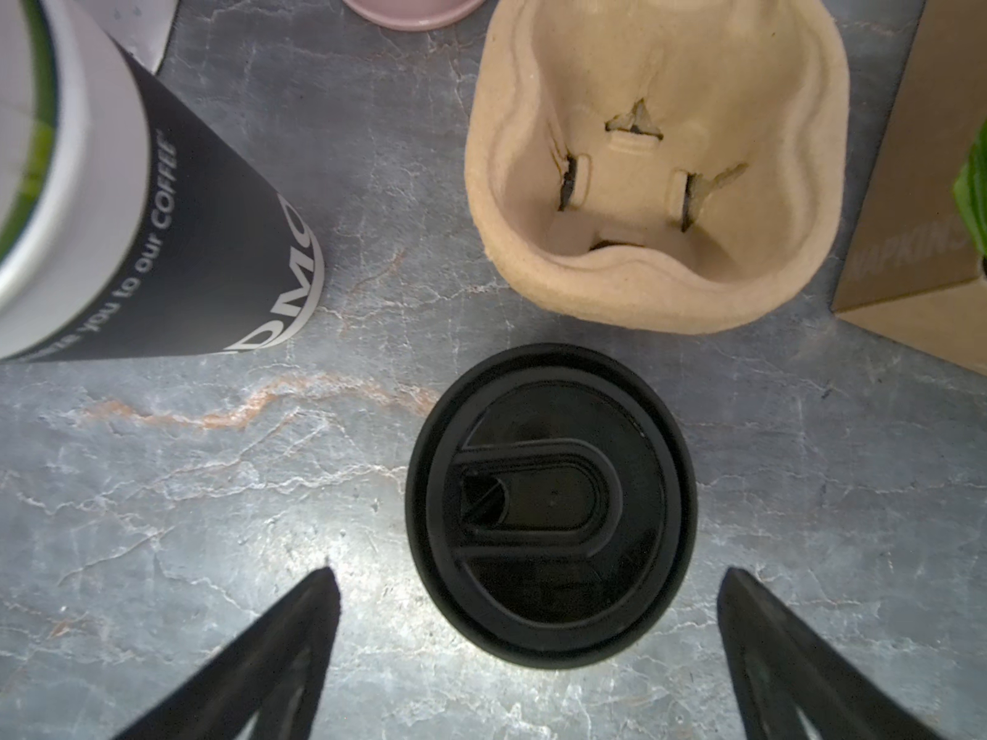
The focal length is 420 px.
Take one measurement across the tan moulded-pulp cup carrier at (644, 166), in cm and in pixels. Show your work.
Real size ≈ 10.5 cm
Edge pixels: (466, 166), (843, 166)
Size in pixels = 843 - 466 = 377 px
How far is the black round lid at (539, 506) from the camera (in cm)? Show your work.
Real size ≈ 8.7 cm
Edge pixels: (406, 506), (695, 506)
Size in pixels = 695 - 406 = 289 px
Depth = focal length · real size / size in pixels = 420 · 8.7 / 289 = 12.6 cm
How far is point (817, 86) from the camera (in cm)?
11.9
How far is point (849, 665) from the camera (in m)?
0.064
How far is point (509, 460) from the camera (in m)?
0.121
